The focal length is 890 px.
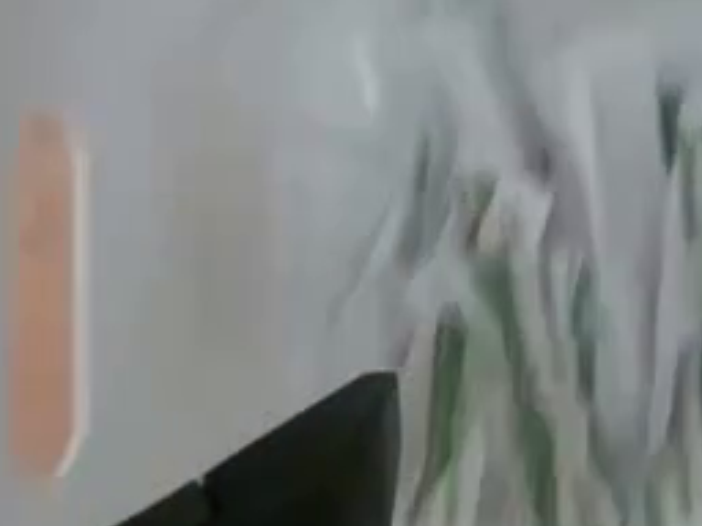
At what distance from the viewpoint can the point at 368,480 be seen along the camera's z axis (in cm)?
9.0

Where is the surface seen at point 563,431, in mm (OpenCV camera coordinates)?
(44, 35, 179)

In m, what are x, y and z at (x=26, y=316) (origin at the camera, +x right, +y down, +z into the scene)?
(-0.071, 0.012, 0.214)

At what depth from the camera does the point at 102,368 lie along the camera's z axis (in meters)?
0.164

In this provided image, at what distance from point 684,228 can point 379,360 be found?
0.068m

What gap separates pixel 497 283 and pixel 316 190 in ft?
0.142

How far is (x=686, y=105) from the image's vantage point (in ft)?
0.549

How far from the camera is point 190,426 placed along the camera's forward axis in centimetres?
20.1

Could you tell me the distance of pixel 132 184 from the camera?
172 mm

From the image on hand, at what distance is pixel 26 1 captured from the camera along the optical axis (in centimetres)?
13.4

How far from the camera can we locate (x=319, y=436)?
0.086 metres

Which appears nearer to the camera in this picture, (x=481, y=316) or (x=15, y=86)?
(x=15, y=86)

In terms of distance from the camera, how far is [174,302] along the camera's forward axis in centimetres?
20.4

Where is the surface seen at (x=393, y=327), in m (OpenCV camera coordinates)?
(0.009, 0.013, 0.186)

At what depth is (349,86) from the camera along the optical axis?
0.609 feet

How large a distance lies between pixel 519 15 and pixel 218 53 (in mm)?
63

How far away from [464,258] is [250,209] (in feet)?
0.159

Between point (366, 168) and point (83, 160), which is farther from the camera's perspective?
point (366, 168)

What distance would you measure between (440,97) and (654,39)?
0.045 meters

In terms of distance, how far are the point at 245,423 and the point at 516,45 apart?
99 mm
